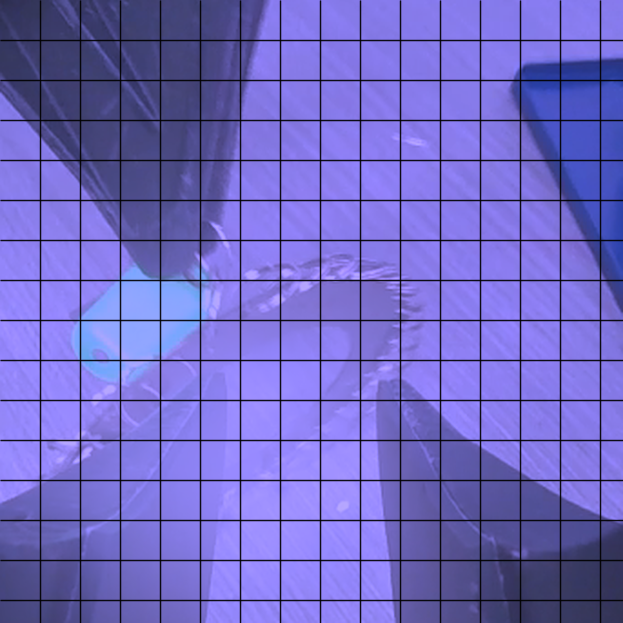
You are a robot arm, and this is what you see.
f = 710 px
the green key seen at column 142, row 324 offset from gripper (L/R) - 4.1 centimeters left
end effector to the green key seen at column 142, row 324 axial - 3.2 centimeters
